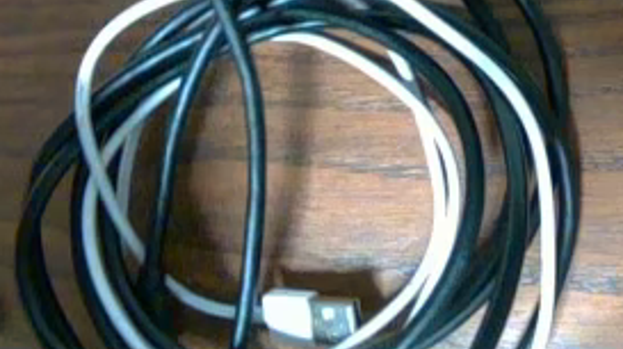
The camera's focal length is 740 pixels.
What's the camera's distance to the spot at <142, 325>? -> 194 mm
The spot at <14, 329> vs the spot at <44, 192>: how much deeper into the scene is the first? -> 33 mm
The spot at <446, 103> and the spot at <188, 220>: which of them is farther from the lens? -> The spot at <188, 220>
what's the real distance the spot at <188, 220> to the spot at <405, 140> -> 64 mm
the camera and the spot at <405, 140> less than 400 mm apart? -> Yes
